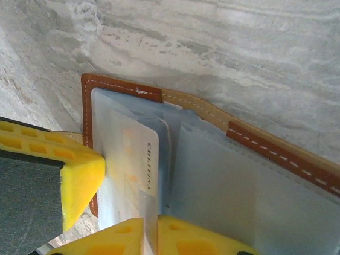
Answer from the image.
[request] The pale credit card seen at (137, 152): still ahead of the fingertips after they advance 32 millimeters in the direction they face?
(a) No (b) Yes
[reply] a
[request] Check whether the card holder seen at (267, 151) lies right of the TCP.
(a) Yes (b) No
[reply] a
